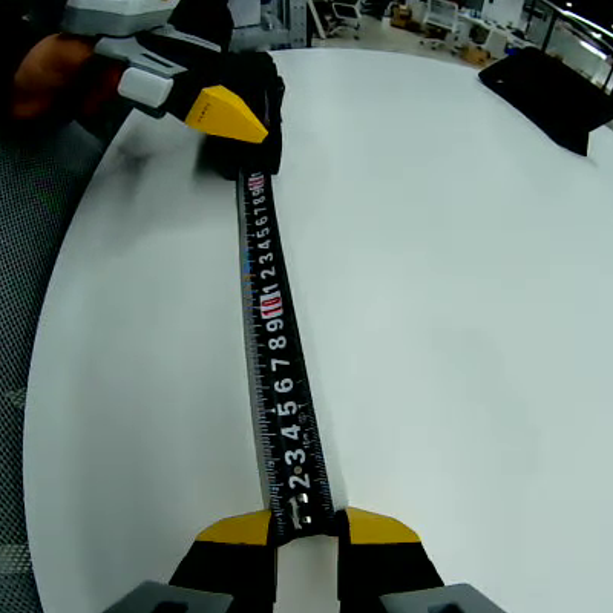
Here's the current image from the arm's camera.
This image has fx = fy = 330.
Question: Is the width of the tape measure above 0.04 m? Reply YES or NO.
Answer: NO

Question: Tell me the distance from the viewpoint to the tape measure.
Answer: Its depth is about 0.125 m.

